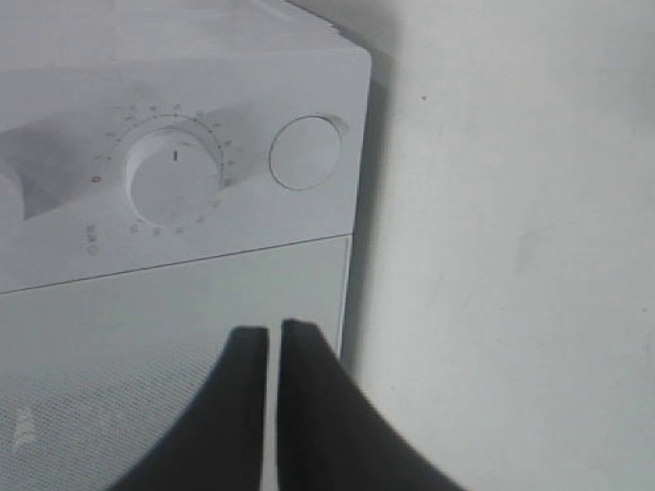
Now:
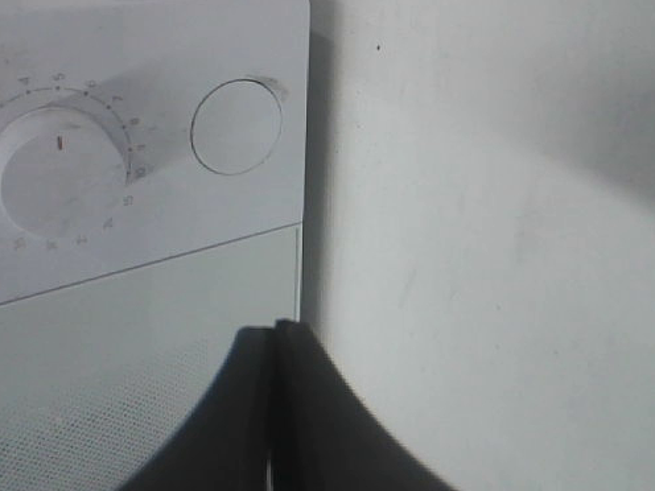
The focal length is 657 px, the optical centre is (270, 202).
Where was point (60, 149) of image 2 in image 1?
[175, 160]
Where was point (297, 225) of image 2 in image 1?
[348, 235]
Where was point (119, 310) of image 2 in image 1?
[201, 290]
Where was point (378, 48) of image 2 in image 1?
[424, 98]
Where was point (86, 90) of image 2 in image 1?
[195, 118]
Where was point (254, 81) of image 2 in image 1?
[322, 117]
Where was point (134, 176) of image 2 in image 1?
[223, 184]
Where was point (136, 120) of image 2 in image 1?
[229, 142]
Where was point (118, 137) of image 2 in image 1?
[214, 154]
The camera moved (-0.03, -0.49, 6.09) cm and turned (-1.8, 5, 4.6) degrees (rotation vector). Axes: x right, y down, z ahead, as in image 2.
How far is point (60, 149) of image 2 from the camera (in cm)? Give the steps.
Match in image 1: (175, 160)
Lens distortion: small
Corrected for the turn = (175, 160) rotated by (1.8, -5, -4.6) degrees = (111, 149)
Disparity in x = 111 − 60 = 51 px
Pixels from centre = 111 − 270 = -159 px
Depth = (focal length × move right − pixels from centre × move ahead) ÷ disparity = (657 × (-0.03) − (-159) × 6.09) ÷ 51 = (-19.71 − (-968.31)) ÷ 51 = 948.6 ÷ 51 = 18.6 cm
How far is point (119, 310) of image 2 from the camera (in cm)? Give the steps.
Match in image 1: (201, 290)
Lens distortion: small
Corrected for the turn = (201, 290) rotated by (1.8, -5, -4.6) degrees = (149, 278)
Disparity in y = 278 − 310 = -32 px
Pixels from centre = 278 − 202 = 76 px
Depth = (focal length × move down − pixels from centre × move ahead) ÷ disparity = (657 × (-0.49) − 76 × 6.09) ÷ (-32) = (-321.93 − 462.84) ÷ (-32) = -784.77 ÷ (-32) = 24.5 cm
